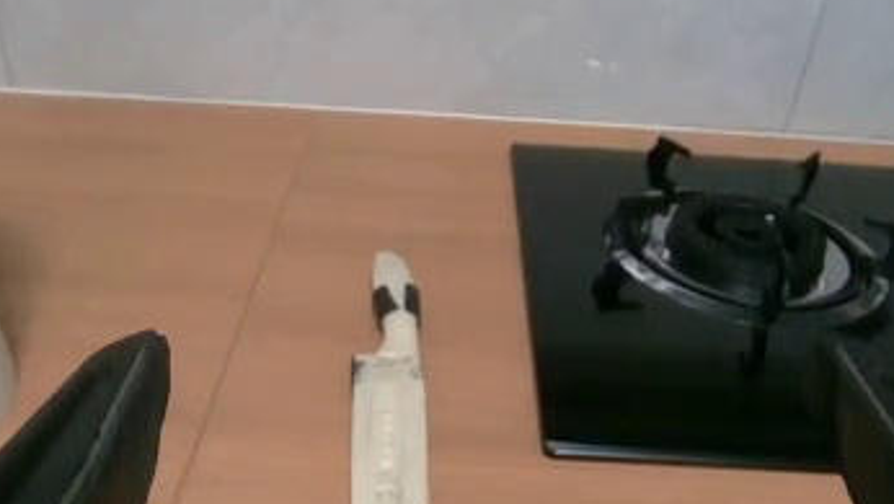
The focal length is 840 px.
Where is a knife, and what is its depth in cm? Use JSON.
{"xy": [391, 407], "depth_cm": 45.5}
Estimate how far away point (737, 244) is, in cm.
59.9
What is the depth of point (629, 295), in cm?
56.9
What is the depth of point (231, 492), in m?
0.42
